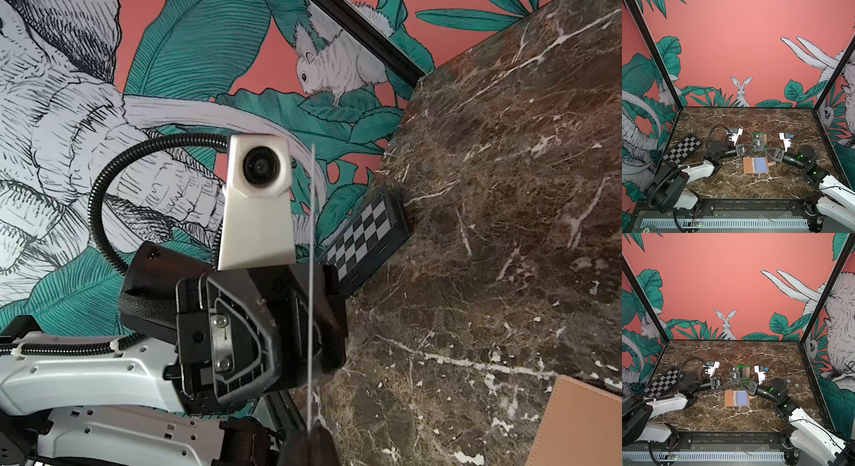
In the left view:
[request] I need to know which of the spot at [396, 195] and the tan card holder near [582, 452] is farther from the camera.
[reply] The spot at [396, 195] is further.
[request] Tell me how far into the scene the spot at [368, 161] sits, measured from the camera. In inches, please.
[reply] About 32.8 in from the camera.
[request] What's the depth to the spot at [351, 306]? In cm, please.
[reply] Maybe 60.4 cm.
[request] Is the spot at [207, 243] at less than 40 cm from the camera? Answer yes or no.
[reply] no
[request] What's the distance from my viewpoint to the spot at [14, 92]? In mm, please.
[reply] The depth is 588 mm.
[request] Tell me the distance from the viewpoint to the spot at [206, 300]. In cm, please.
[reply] Somewhere near 19.4 cm.
